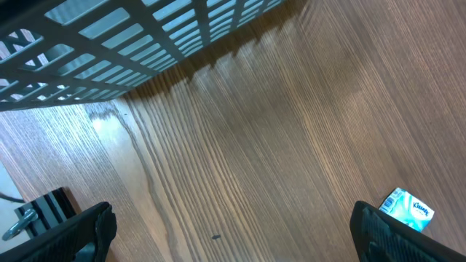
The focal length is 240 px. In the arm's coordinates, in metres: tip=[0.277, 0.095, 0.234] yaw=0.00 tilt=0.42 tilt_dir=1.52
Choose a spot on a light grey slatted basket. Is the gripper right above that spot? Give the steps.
Light grey slatted basket: at (86, 47)
Going straight down, the gripper lands at: (228, 149)
Offset right in the image ≈ -0.085 m
Offset up in the image ≈ 0.080 m
Image right, in the arm's axes = (cos(yaw), sin(yaw)) = (cos(0.00), sin(0.00)) = (1.000, 0.000)
Image up, in the arm's axes = (-sin(yaw), cos(yaw)) = (0.000, 1.000)
Move = offset right · image right + offset up · image up = -0.085 · (1.000, 0.000) + 0.080 · (0.000, 1.000) = (-0.085, 0.080) m
Goal = tip + move = (0.277, 0.095) + (-0.085, 0.080) = (0.192, 0.175) m
Distance to move = √((-0.085)² + 0.080²) = 0.117 m
Lined up (within 0.02 m)? 0.117 ≥ 0.02, so no
